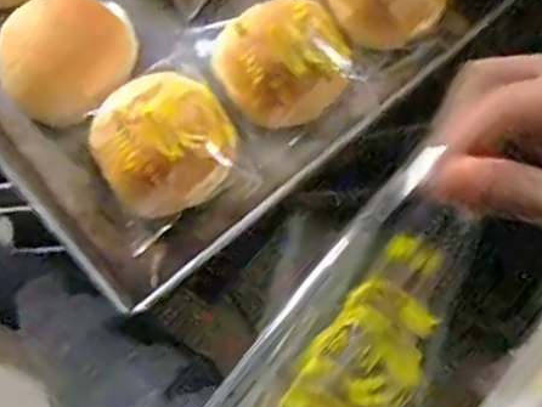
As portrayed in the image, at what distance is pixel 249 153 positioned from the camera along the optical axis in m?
0.512

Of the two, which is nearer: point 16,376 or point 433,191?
point 433,191

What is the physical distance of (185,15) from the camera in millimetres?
552

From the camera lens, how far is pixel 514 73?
0.250 metres

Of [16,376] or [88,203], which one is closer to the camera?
[88,203]

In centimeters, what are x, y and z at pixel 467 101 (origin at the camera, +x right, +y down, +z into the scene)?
(7.3, -3.8, 25.0)

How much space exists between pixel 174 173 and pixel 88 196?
8.7cm

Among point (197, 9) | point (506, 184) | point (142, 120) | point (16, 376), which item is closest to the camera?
point (506, 184)

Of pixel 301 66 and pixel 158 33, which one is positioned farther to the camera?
pixel 158 33

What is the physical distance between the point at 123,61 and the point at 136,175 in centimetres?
10.4

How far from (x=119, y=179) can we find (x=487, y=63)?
1.031 ft

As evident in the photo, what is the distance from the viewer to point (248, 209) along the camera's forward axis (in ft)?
1.664

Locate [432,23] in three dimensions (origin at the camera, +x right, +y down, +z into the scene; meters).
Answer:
(0.125, -0.140, 0.519)

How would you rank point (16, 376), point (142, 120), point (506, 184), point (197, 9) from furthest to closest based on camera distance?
point (16, 376)
point (197, 9)
point (142, 120)
point (506, 184)

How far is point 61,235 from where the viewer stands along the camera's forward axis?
1.512 feet

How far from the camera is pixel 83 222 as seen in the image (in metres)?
0.529

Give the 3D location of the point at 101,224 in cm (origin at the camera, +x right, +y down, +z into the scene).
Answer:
(-12.9, 1.5, 53.2)

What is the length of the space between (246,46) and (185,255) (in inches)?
6.31

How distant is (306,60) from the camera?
49.9cm

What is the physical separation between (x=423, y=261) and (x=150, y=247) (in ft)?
0.931

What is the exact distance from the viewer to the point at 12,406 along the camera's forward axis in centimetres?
78.5

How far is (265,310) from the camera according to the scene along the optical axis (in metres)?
0.503

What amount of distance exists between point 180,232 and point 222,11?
0.619ft
